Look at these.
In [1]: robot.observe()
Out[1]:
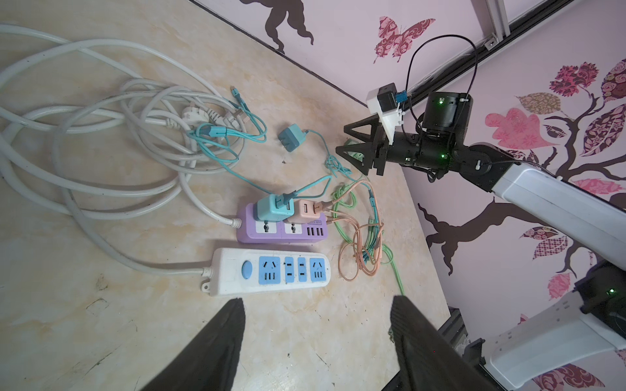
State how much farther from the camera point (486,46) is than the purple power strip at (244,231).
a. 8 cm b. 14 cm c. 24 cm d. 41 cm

d. 41 cm

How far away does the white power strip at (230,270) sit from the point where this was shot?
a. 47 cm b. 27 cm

b. 27 cm

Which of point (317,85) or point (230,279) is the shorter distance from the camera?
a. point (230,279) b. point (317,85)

a. point (230,279)

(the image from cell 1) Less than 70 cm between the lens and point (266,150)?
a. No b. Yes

b. Yes

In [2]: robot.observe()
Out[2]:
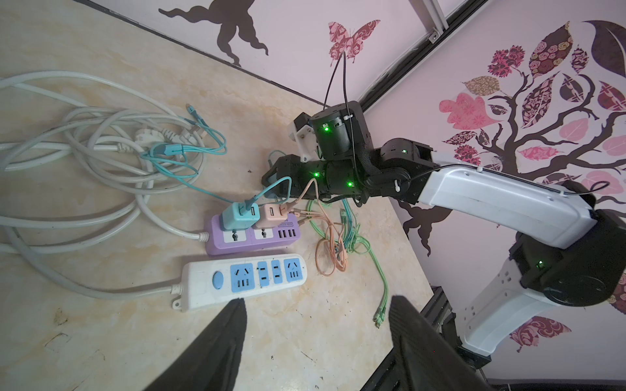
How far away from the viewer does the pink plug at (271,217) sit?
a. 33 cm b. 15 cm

a. 33 cm

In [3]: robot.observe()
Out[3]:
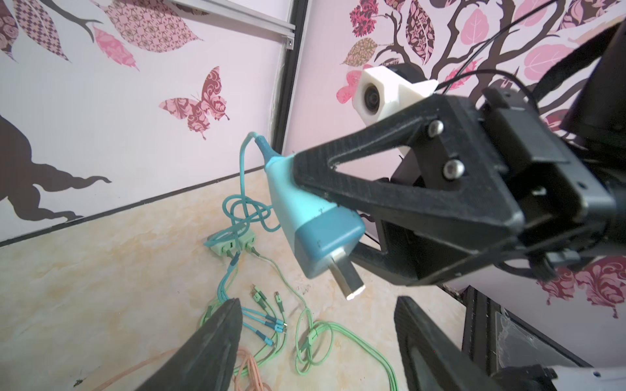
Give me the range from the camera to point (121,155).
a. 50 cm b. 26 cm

a. 50 cm

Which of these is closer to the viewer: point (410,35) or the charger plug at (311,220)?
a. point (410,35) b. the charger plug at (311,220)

b. the charger plug at (311,220)

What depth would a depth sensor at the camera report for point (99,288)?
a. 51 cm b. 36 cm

b. 36 cm

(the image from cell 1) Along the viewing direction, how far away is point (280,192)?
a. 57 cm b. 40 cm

b. 40 cm

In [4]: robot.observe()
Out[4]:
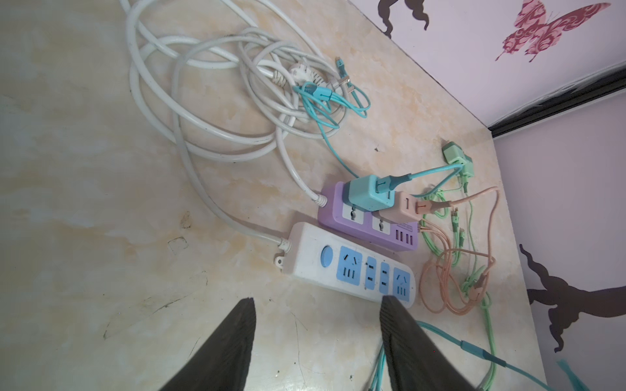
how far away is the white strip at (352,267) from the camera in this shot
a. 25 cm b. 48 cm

a. 25 cm

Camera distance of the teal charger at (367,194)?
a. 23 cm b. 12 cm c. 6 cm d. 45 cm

a. 23 cm

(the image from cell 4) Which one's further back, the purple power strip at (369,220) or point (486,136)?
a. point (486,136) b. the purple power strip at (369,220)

a. point (486,136)

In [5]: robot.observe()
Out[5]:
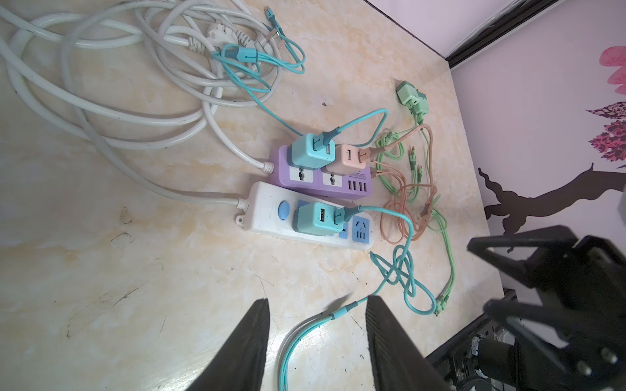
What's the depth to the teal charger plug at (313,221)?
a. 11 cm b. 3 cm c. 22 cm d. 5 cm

c. 22 cm

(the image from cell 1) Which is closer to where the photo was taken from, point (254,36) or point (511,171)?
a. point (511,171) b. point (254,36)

a. point (511,171)

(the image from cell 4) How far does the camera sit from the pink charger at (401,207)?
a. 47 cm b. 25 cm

b. 25 cm

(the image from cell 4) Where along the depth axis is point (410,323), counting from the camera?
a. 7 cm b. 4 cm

a. 7 cm

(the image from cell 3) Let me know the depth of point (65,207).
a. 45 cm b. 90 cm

a. 45 cm

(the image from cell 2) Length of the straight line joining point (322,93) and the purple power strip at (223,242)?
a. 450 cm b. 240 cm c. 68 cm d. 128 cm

c. 68 cm

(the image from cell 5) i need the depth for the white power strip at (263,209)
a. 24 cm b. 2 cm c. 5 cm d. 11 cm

a. 24 cm

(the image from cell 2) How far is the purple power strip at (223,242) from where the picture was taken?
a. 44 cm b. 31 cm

b. 31 cm

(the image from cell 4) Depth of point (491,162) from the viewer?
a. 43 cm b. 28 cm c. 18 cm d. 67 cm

d. 67 cm

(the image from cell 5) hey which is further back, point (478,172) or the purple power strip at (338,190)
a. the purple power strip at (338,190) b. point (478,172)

b. point (478,172)

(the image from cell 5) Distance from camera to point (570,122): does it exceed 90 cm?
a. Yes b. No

b. No

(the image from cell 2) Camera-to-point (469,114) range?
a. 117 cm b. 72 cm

b. 72 cm

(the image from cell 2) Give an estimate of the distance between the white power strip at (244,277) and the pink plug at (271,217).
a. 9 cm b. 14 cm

a. 9 cm

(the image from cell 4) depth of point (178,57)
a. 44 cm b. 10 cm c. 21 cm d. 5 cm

c. 21 cm

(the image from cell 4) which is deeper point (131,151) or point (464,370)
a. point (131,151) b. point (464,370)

b. point (464,370)

